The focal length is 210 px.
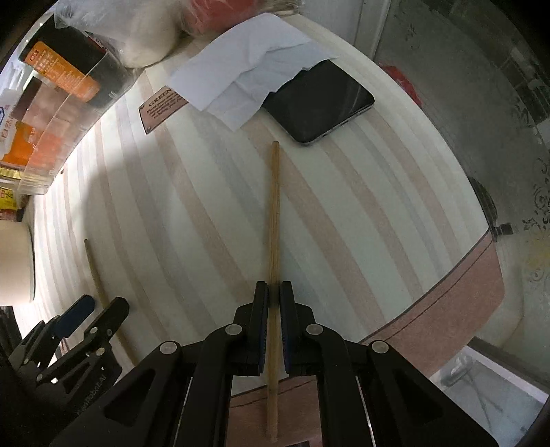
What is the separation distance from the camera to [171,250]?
0.446 ft

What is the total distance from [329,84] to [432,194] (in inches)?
4.91

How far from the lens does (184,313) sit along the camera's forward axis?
13.1cm

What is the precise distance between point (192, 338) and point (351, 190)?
0.15m

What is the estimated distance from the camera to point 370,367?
2.27 inches

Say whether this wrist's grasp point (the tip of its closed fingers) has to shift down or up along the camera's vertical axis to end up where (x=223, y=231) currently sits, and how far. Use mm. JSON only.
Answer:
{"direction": "up", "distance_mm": 38}

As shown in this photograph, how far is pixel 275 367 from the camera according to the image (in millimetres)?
120

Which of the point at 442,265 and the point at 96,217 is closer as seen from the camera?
the point at 442,265

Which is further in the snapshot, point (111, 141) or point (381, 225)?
point (111, 141)

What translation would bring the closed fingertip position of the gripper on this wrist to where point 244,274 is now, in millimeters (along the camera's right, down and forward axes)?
(-21, -10, 5)

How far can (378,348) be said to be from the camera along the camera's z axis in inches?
2.50

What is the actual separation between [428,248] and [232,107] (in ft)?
0.62

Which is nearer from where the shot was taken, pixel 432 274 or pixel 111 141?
pixel 432 274

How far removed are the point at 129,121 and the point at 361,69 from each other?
0.784ft

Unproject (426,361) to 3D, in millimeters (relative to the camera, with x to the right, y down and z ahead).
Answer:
(125, 106, 117)

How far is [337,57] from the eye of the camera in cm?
15.2

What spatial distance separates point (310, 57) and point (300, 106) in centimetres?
6.7

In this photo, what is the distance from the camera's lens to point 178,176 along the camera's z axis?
0.465 feet

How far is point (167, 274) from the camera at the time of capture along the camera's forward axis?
0.440ft

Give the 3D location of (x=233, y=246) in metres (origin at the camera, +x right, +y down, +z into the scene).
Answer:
(-0.027, 0.008, 0.136)

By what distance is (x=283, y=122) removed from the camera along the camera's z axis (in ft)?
0.47

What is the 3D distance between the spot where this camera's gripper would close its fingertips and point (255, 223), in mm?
46

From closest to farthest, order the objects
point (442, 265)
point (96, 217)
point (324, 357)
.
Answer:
point (324, 357) → point (442, 265) → point (96, 217)

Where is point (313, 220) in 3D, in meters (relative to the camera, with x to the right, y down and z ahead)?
(0.025, -0.008, 0.136)

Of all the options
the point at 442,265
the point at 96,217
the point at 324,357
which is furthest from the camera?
the point at 96,217

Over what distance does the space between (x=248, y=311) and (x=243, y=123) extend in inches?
5.17

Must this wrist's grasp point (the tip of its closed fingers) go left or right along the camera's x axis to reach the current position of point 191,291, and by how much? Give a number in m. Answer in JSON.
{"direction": "left", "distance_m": 0.057}
